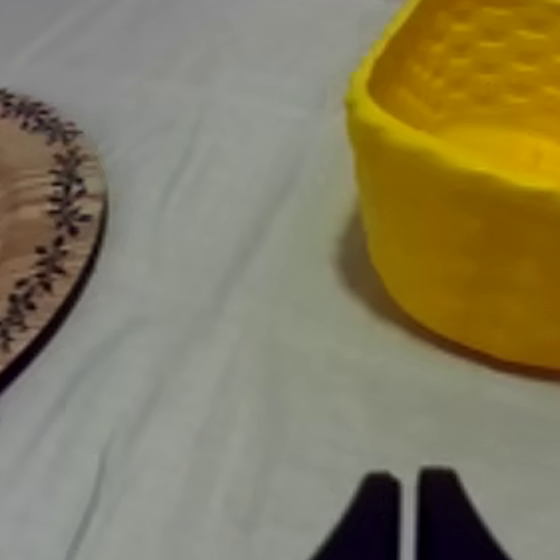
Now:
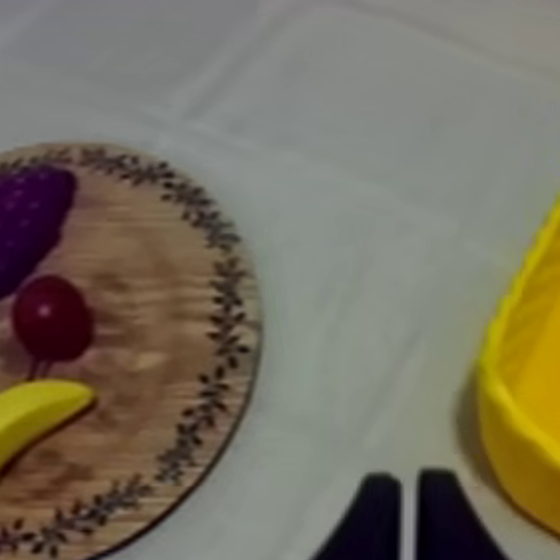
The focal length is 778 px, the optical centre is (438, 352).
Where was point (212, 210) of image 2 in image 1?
[52, 116]
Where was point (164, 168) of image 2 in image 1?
[3, 93]
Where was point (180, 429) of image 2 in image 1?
[12, 299]
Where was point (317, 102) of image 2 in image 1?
[158, 39]
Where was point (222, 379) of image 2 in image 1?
[61, 247]
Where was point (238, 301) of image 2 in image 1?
[78, 180]
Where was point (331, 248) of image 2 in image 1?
[180, 138]
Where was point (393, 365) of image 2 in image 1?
[258, 223]
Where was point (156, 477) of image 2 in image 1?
out of view
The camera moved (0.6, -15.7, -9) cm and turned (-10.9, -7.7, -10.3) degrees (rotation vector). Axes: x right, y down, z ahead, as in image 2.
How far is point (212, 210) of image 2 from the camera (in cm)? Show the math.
Match in image 1: (52, 116)
Lens distortion: too large to triangulate
Depth by eye ~ 48.1 cm
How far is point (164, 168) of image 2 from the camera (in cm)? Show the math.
Match in image 1: (3, 93)
Lens distortion: too large to triangulate
Depth by eye ~ 49.2 cm
